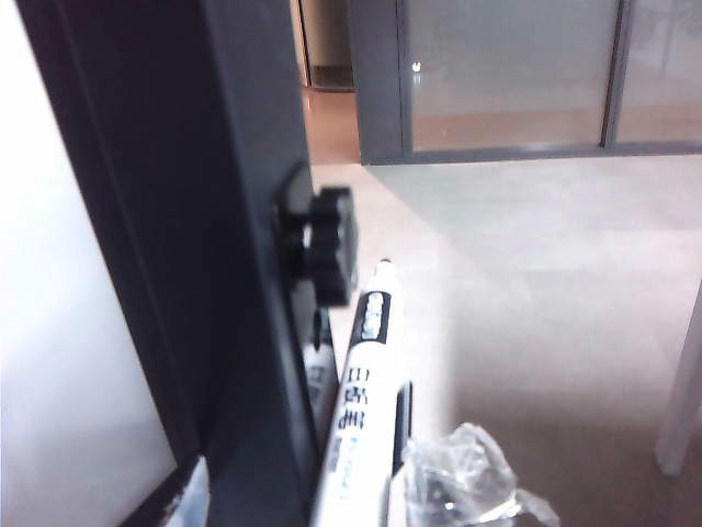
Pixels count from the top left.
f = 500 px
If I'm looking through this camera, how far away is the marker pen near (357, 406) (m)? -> 0.114 m
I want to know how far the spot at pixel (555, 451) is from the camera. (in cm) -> 106.5 cm
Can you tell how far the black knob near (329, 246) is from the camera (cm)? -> 8.5 cm
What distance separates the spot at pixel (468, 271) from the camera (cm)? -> 168.0 cm
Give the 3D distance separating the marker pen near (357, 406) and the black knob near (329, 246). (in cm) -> 4.6 cm
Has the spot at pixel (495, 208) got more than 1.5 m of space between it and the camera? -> Yep
